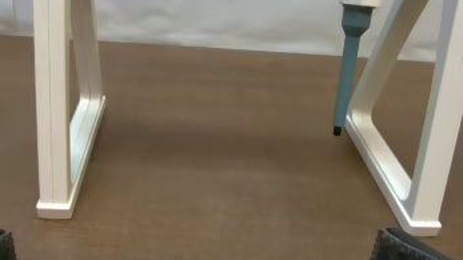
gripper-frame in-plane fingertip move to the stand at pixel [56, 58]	9.7 centimetres to the left, 4.1 centimetres down
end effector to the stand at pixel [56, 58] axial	19.9 centimetres
